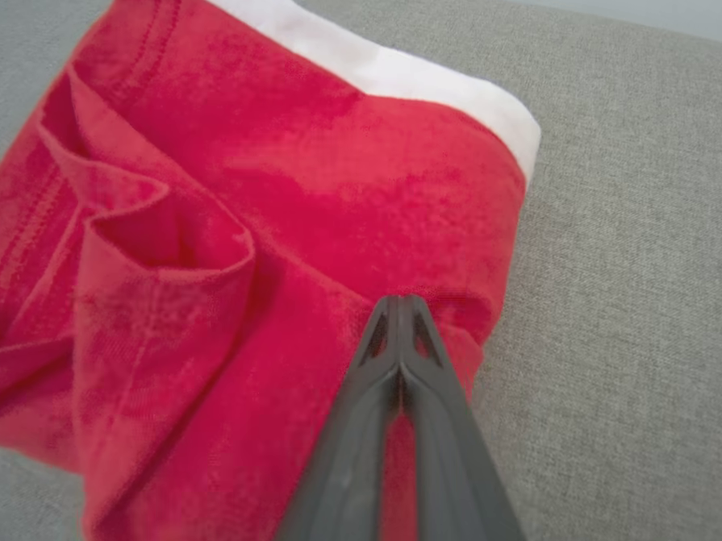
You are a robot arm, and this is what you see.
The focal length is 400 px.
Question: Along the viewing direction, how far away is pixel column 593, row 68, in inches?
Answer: It's roughly 7.2 in from the lens.

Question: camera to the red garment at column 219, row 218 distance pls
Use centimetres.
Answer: About 11.5 cm from the camera.

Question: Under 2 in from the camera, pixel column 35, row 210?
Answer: no

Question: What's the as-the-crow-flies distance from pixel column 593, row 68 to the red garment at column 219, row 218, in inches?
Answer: Close to 7.5 in.

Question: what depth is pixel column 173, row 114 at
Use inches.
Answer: It's about 4.9 in away.

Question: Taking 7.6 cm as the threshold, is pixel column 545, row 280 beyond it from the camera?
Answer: yes

